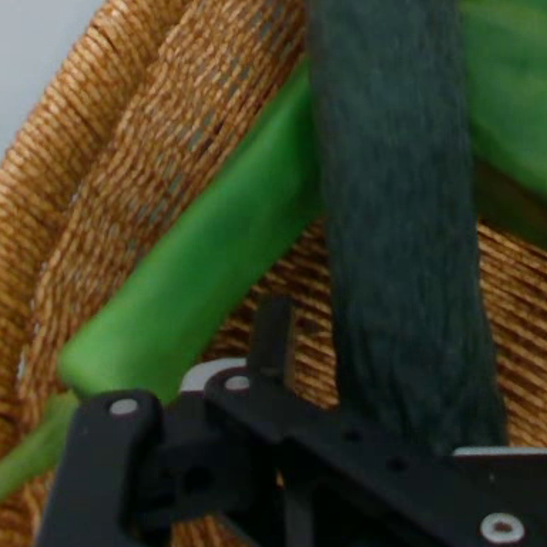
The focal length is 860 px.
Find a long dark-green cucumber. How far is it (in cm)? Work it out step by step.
Location: (391, 160)
Edges: (323, 169), (470, 153)
Size in pixels = √((470 - 323)² + (169 - 153)²) = 148 px
Physical size ≈ 3.4 cm
Depth = focal length · physical size / size in pixels = 860 · 3.4 / 148 = 19.8 cm
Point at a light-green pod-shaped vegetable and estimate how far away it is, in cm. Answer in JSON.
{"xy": [193, 288], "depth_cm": 22.3}
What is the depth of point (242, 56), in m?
0.27
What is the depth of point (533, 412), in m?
0.25
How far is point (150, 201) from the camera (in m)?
0.25
